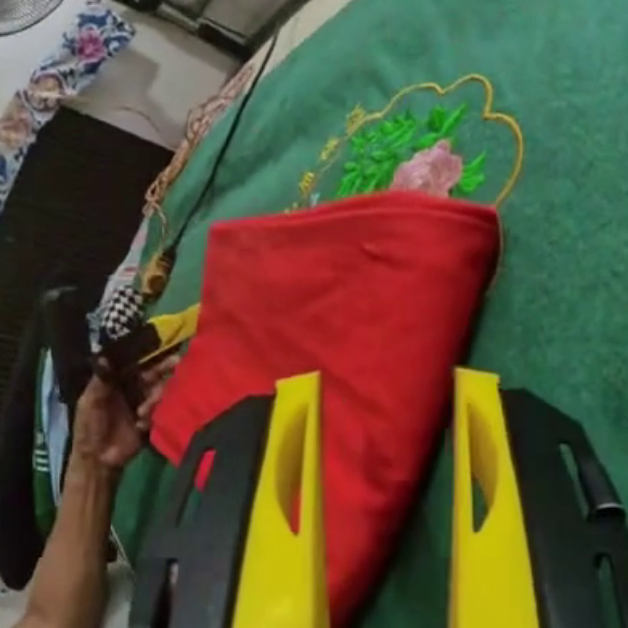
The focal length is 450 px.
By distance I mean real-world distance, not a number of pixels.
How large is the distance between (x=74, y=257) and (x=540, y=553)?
137.8 centimetres

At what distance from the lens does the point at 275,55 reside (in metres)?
0.70

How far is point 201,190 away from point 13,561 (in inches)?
28.18

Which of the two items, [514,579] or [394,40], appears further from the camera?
[394,40]

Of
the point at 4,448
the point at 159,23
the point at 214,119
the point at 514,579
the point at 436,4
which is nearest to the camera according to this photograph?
the point at 514,579

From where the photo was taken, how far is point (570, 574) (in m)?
0.06

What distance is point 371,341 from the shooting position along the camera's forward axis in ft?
0.70

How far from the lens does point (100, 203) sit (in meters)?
1.25

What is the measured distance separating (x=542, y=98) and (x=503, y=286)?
0.11 meters

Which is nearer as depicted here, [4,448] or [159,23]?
[4,448]

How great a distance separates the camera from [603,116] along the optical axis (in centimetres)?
17.6

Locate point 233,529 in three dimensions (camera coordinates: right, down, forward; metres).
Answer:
(-0.016, 0.038, 0.076)

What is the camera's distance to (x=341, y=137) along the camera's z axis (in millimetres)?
400

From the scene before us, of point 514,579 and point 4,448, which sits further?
point 4,448

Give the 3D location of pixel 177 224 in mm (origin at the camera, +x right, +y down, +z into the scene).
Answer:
(-255, -170, 834)

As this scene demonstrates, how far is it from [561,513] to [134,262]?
116.9cm

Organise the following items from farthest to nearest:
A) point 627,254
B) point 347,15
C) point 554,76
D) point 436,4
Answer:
point 347,15, point 436,4, point 554,76, point 627,254

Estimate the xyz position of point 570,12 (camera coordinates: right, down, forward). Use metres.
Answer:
(0.142, -0.190, 0.214)

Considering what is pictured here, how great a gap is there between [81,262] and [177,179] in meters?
0.49

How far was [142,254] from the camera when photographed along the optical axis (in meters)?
1.07

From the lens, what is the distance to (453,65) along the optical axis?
0.964ft

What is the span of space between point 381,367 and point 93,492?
0.36 metres

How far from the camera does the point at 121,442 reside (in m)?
0.41
